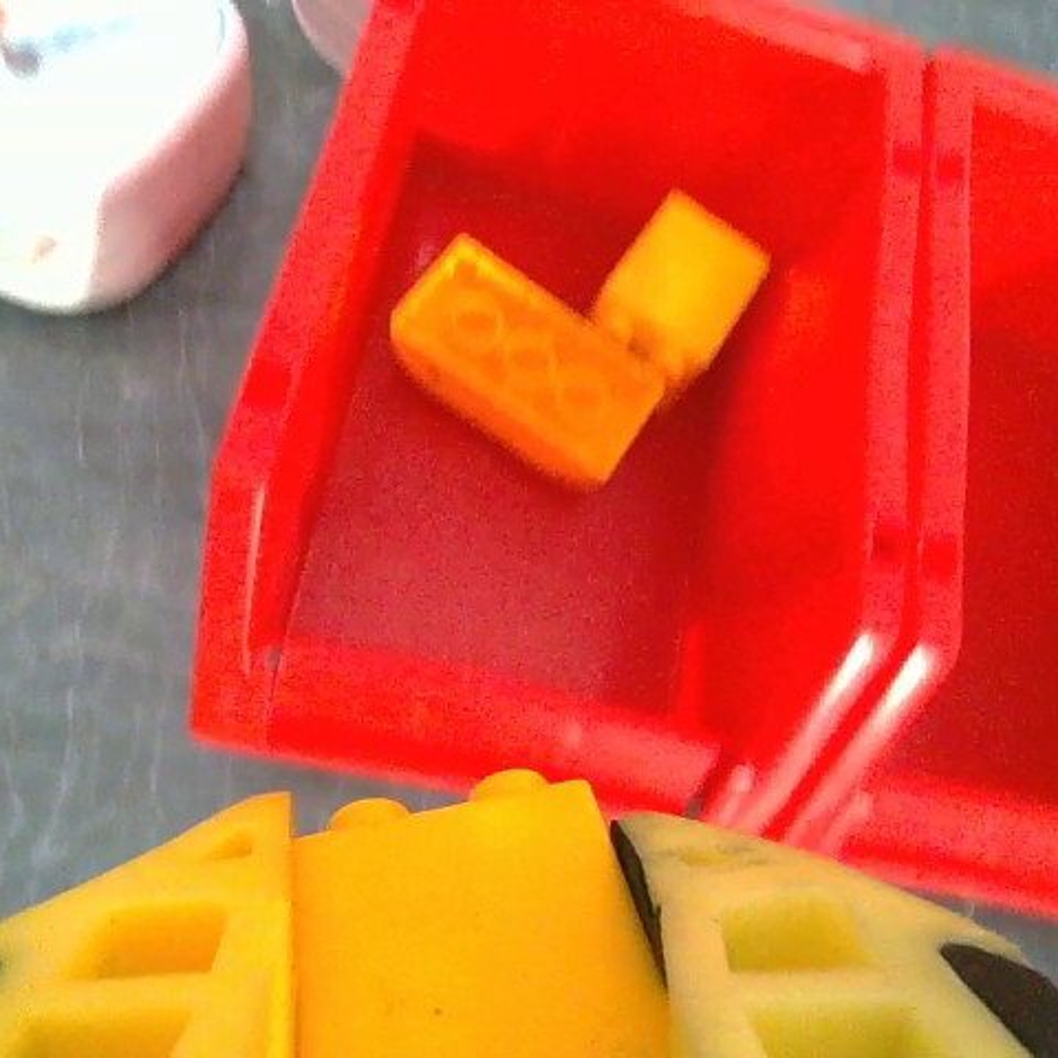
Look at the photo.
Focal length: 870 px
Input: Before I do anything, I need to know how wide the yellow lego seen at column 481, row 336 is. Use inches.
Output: 1.4
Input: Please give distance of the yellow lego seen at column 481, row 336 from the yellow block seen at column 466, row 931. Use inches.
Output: 6.5
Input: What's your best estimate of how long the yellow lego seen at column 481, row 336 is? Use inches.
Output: 2.6
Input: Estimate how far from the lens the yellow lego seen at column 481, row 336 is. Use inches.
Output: 8.4
